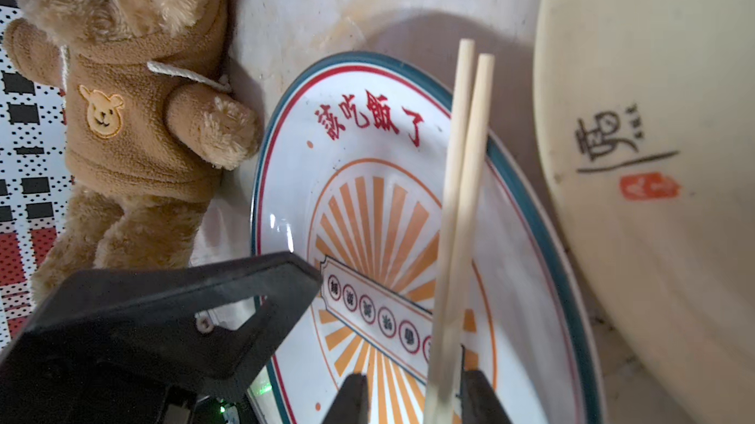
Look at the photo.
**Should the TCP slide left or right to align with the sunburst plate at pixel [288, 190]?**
left

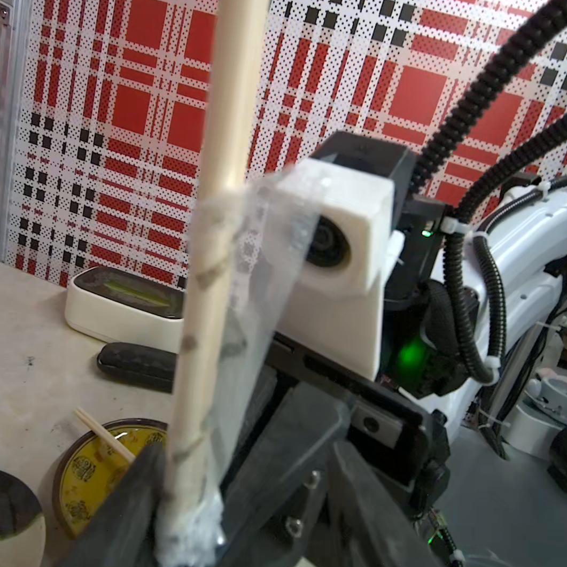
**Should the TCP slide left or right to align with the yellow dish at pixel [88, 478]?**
left

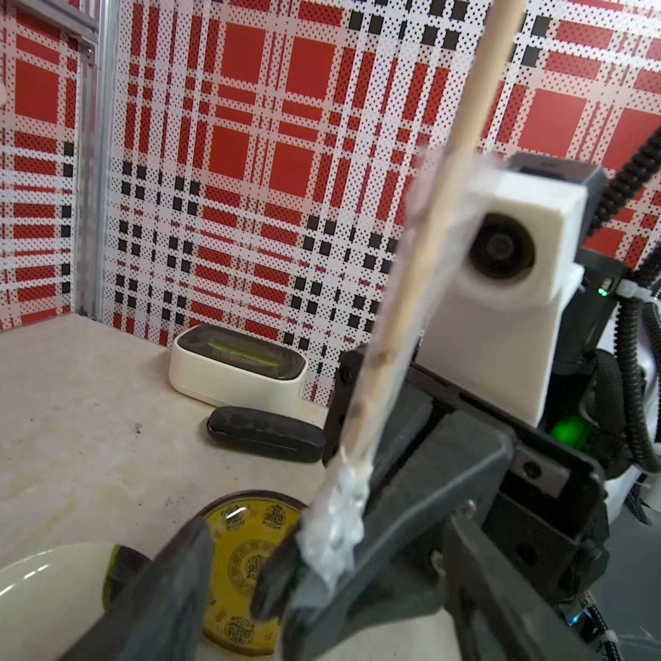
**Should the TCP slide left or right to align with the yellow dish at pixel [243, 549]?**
left

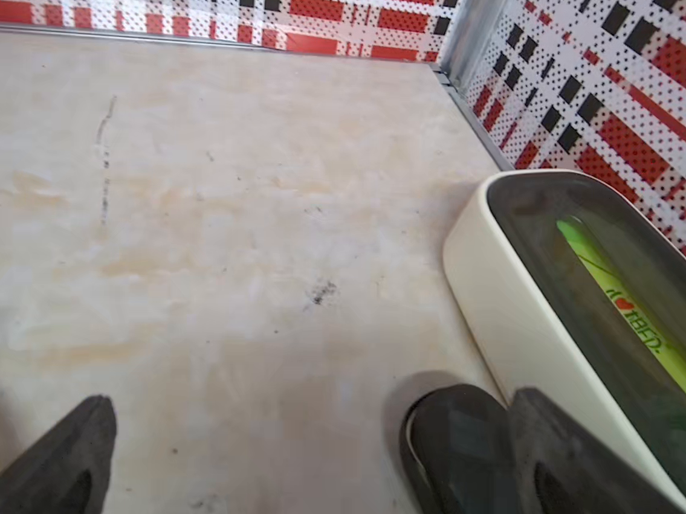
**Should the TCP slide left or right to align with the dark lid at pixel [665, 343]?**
right

